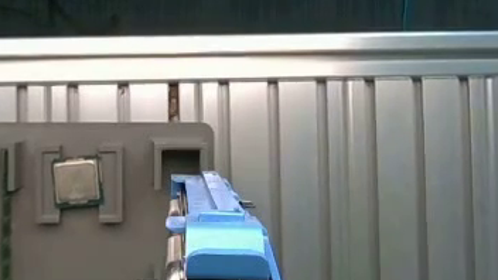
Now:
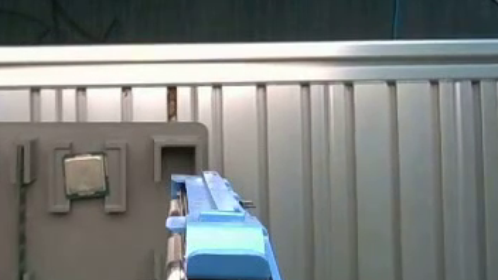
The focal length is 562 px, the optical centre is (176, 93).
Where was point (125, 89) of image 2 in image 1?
[121, 86]
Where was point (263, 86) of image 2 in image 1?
[275, 83]
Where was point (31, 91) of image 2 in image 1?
[18, 88]
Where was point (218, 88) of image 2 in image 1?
[225, 85]
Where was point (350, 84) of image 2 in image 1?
[371, 80]
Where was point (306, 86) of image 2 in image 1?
[322, 83]
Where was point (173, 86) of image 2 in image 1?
[174, 83]
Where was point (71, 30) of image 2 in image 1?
[68, 26]
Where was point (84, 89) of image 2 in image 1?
[76, 86]
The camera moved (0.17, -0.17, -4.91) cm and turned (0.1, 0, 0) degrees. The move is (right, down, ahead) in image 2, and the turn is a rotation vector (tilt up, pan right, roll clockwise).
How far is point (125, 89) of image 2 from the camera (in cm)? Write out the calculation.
In image 1: (121, 86)
Lens distortion: small
Corrected for the turn = (121, 86) rotated by (-0.1, 0, 0) degrees = (121, 87)
Parallax in x = 121 − 125 = -4 px, too small to triangulate
Depth ≈ 49.8 cm
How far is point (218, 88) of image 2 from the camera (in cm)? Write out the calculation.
In image 1: (225, 85)
Lens distortion: small
Corrected for the turn = (225, 85) rotated by (-0.1, 0, 0) degrees = (225, 86)
Parallax in x = 225 − 218 = 7 px, too small to triangulate
Depth ≈ 50.1 cm
